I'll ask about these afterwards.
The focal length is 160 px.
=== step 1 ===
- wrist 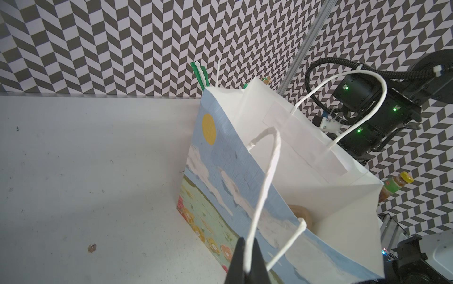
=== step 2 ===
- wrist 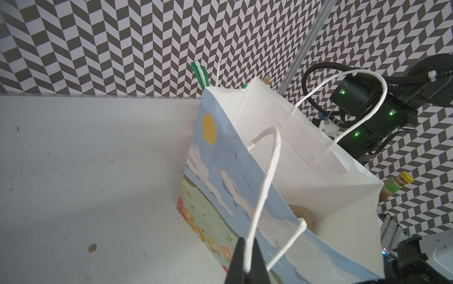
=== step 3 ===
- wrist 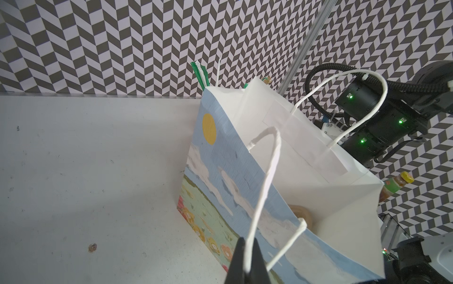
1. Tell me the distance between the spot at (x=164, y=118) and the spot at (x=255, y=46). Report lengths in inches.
17.4
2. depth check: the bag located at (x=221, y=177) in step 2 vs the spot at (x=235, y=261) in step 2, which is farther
bag located at (x=221, y=177) in step 2
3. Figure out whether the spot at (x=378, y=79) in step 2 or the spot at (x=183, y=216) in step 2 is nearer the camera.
spot at (x=378, y=79) in step 2
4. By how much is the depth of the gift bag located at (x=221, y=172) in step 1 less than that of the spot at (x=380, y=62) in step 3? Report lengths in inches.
16.2
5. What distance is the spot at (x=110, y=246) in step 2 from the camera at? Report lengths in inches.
10.4
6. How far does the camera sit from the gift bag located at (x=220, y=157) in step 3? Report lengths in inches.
6.8
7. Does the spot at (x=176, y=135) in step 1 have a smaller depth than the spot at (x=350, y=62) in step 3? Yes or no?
Yes
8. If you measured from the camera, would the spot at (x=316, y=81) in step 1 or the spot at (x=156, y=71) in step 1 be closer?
spot at (x=156, y=71) in step 1
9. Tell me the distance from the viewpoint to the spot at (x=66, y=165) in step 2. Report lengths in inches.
12.3
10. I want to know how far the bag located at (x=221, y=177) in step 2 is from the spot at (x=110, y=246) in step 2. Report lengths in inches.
9.6
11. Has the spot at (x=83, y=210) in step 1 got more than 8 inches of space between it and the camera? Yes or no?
Yes
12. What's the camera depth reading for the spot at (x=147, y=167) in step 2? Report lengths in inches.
14.6
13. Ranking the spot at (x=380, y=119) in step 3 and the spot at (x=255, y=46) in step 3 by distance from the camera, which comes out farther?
spot at (x=255, y=46) in step 3
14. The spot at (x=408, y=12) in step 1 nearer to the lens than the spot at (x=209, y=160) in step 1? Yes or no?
No
